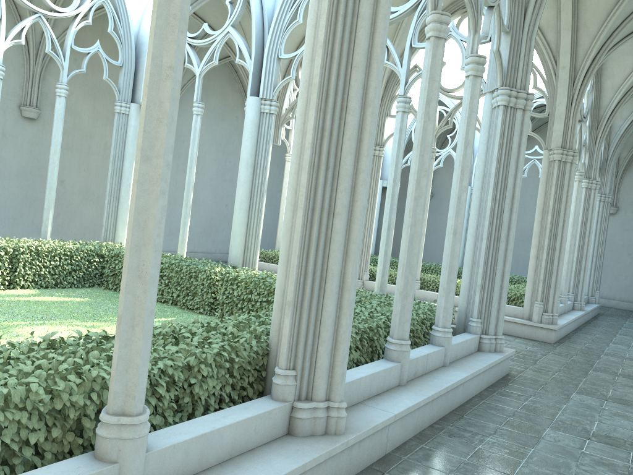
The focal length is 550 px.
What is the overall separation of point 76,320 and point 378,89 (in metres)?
5.97

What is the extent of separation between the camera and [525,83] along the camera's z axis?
25.7 ft

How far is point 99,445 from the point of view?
2.63m

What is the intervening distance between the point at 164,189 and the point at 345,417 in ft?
7.29

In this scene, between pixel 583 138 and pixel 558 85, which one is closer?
pixel 558 85

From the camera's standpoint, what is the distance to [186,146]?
771 inches

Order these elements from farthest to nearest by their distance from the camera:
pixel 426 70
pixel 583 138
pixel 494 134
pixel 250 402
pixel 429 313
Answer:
1. pixel 583 138
2. pixel 494 134
3. pixel 429 313
4. pixel 426 70
5. pixel 250 402

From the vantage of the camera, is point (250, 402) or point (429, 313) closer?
point (250, 402)

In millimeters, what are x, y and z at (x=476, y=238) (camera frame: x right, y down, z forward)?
(2323, 13, 7940)

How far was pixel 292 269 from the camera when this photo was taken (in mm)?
3840

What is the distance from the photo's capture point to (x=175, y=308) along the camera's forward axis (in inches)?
381

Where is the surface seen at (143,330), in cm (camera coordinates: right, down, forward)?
(-84, 45, 266)

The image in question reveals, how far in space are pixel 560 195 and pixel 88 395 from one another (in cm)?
1085

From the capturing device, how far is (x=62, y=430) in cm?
291

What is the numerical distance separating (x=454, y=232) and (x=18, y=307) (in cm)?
639

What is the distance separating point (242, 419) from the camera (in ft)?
11.1

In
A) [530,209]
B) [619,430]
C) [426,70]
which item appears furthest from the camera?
[530,209]

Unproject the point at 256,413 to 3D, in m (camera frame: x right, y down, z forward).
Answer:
(-0.39, 1.13, 3.53)

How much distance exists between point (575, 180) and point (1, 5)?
1348cm

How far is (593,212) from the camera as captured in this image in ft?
51.0

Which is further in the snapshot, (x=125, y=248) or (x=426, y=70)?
(x=426, y=70)

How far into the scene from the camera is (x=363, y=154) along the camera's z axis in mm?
3915

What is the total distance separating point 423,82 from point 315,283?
2699mm
